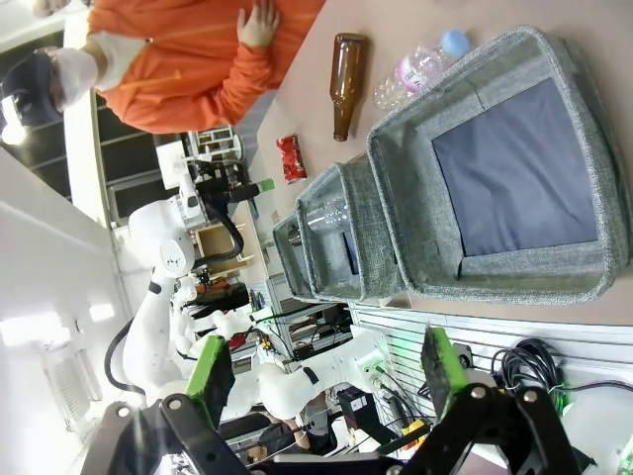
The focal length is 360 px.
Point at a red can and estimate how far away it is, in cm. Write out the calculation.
Location: (287, 143)
Edges: (285, 137), (296, 180)
Size in the image = √((296 − 285)² + (180 − 137)²) = 44 px
True size ≈ 11.7 cm
Depth = focal length × true size ÷ size in the image = 360 × 11.7 ÷ 44 = 95.7 cm
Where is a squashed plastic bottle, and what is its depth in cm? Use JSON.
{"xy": [427, 61], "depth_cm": 35.8}
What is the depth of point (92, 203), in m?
5.00
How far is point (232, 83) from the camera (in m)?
0.80
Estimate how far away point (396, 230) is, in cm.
45.4
